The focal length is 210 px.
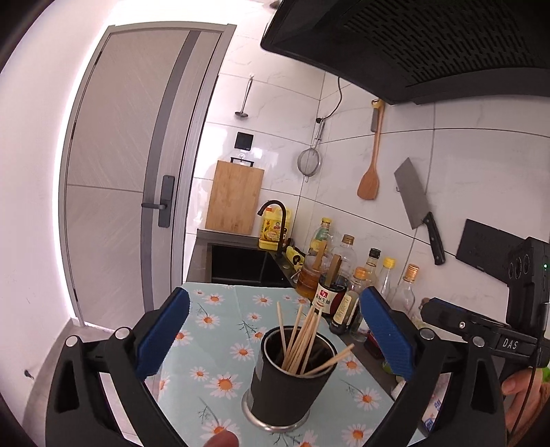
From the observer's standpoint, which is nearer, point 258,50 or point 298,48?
point 298,48

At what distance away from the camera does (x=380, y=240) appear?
581mm

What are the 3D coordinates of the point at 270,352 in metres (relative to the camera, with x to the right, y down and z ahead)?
(-0.009, 0.168, 0.259)

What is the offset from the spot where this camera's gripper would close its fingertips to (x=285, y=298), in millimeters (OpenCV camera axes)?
(29, 194, 553)

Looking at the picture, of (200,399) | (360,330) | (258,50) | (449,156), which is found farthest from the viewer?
(258,50)

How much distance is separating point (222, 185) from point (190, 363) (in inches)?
34.44

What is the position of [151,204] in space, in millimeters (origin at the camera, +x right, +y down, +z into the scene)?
(-653, -135, 967)

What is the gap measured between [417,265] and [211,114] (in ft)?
3.601

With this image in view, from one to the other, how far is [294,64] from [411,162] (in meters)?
0.961

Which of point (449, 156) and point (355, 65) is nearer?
point (449, 156)

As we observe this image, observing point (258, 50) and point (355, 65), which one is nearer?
point (355, 65)

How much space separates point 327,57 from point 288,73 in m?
0.749

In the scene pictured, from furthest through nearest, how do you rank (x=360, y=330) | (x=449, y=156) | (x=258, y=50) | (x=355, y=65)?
(x=258, y=50) > (x=360, y=330) > (x=355, y=65) > (x=449, y=156)

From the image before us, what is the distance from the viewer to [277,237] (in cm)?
113.5

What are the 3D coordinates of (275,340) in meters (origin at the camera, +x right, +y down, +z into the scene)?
(-0.001, 0.159, 0.277)

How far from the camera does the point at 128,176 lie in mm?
922

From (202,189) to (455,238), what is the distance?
107.8 cm

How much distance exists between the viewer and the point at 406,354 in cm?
6.0

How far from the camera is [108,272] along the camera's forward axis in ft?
3.299

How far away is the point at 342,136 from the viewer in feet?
2.729

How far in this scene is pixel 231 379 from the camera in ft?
1.071

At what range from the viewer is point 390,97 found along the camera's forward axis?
1.607ft

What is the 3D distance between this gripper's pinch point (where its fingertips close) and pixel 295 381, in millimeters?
159

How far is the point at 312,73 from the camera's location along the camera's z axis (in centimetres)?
100.3

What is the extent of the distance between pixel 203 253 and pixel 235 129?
0.645 meters

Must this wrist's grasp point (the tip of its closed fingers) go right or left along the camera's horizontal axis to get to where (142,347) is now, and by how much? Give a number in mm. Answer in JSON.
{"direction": "left", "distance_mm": 51}

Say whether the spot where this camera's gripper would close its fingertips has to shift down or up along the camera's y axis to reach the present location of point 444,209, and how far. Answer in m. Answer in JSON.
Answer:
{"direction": "up", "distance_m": 0.084}
